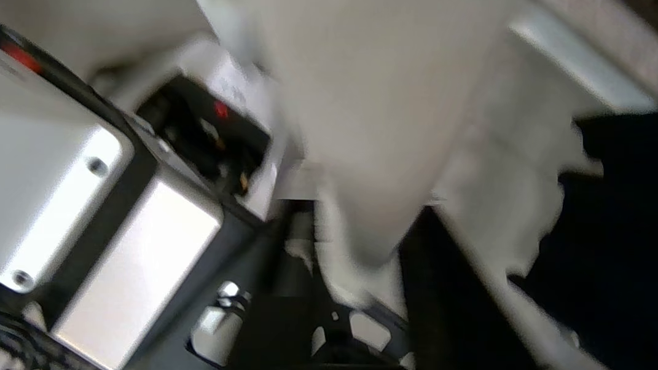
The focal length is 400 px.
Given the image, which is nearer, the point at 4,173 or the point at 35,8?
the point at 4,173

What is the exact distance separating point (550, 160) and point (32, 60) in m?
1.158

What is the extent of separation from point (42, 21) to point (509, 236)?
4.730 ft

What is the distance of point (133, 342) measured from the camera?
1.142ft

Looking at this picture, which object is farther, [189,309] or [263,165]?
[263,165]

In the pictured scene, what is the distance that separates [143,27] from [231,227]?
3.199ft

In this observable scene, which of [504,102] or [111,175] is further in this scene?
[504,102]

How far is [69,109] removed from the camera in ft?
1.006

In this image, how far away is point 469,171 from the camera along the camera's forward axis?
1120mm

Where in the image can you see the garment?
(368, 90)

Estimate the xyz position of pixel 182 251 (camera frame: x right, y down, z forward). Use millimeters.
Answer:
(-128, 57, 344)

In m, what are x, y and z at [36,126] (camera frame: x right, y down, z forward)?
(-0.196, -0.039, 0.263)

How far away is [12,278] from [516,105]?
112.7cm

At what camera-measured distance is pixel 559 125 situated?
3.583 feet

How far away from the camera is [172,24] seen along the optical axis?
1.096 m

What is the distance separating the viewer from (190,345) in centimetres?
35.8

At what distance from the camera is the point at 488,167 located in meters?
1.117

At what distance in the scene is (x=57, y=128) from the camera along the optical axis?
0.282 meters
